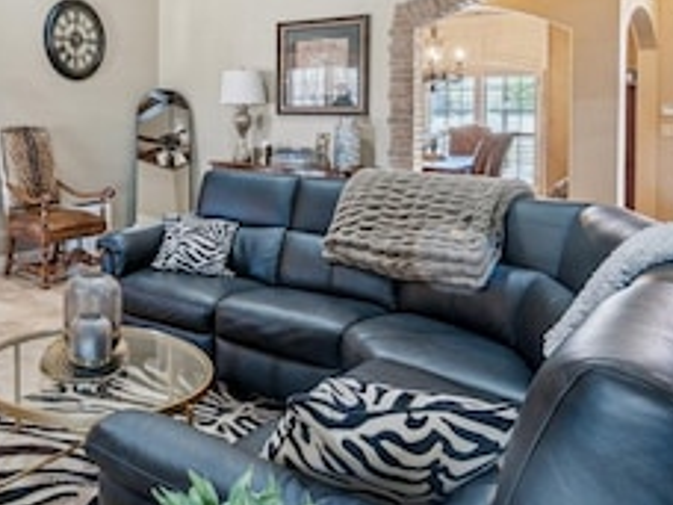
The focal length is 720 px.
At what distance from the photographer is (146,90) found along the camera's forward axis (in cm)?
663

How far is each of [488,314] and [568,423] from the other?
2028 mm

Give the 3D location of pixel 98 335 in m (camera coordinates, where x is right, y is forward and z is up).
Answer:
(-0.80, 2.38, -0.28)

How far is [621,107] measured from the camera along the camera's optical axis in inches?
291

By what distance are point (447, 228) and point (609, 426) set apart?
84.0 inches

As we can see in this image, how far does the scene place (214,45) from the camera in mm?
6418

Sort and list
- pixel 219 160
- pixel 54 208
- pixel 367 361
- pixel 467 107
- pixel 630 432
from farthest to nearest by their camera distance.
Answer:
pixel 467 107 > pixel 219 160 > pixel 54 208 > pixel 367 361 > pixel 630 432

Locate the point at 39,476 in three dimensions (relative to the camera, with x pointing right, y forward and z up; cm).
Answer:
(-106, 255, -79)

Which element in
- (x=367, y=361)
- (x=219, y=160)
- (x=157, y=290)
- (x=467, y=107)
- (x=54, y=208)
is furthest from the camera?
(x=467, y=107)

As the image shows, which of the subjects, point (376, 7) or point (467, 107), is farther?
point (467, 107)

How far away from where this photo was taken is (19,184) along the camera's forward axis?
5204mm

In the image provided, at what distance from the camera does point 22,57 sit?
5348mm

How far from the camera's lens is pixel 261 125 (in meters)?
6.36

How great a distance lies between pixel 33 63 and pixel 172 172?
5.92ft

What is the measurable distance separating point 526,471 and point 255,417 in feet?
6.88

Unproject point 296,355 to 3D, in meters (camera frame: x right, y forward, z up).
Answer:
(-0.21, 3.21, -0.41)

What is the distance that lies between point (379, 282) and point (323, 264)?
284mm

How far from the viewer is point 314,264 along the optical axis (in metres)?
3.63

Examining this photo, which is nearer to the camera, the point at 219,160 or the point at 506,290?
the point at 506,290

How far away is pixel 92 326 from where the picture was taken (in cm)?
237

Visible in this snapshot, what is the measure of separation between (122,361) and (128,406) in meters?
0.25

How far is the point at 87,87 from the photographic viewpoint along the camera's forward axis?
6.00 metres

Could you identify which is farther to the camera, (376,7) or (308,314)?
(376,7)
